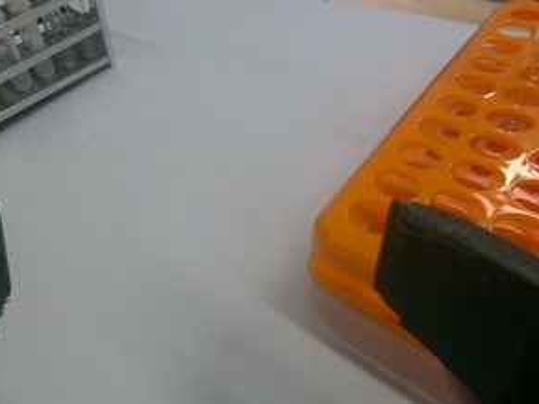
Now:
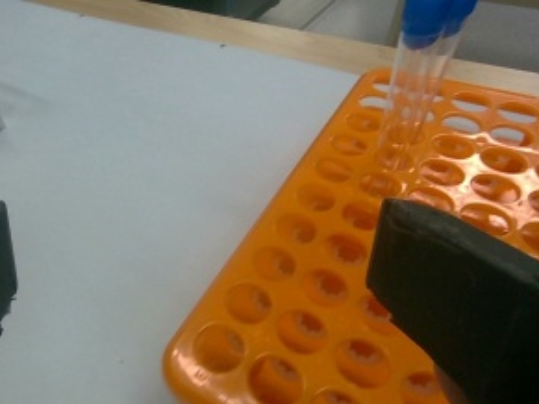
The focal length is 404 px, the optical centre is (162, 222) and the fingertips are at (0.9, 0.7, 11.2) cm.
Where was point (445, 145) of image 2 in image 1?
out of view
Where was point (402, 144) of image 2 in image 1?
out of view
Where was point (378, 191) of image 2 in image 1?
[525, 101]
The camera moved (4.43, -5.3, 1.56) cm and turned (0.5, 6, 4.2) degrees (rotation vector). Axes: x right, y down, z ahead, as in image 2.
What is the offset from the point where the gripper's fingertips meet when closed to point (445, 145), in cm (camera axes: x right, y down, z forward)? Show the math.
Match in image 1: out of view, so can't triangulate
Depth ≈ 20.9 cm
Right of the camera ≈ 14.8 cm
Down from the camera ≈ -4.0 cm
From the fingertips = (right, down, depth) − fingertips = (14.8, -4.0, 20.9) − (0.9, 0.7, 11.2) = (13.9, -4.7, 9.7) cm
Would the fingertips close on that exact spot? no
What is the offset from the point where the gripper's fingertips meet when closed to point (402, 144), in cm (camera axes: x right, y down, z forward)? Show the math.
Match in image 1: out of view, so can't triangulate
Depth ≈ 20.8 cm
Right of the camera = (x − centre x) × depth ÷ focal length = (402 − 162) × 20.8 ÷ 404 = 12.4 cm
Down from the camera = (y − centre y) × depth ÷ focal length = (144 − 222) × 20.8 ÷ 404 = -4.0 cm
From the fingertips = (right, down, depth) − fingertips = (12.4, -4.0, 20.8) − (0.9, 0.7, 11.2) = (11.5, -4.7, 9.6) cm
Would the fingertips close on that exact spot? no
